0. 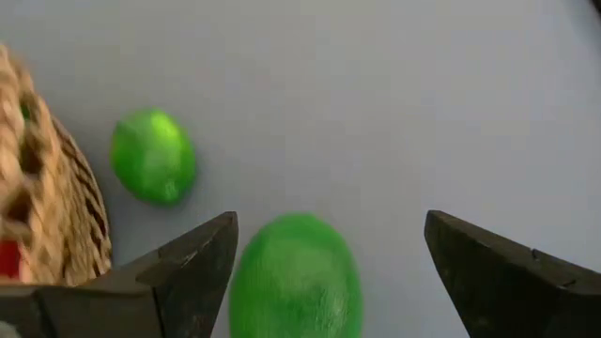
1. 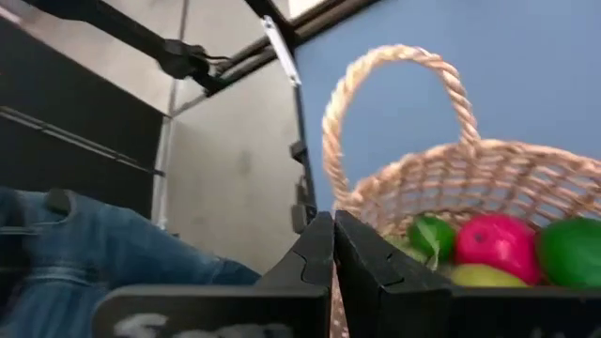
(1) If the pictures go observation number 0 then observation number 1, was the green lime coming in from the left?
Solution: yes
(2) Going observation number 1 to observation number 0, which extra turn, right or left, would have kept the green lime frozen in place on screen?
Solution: left
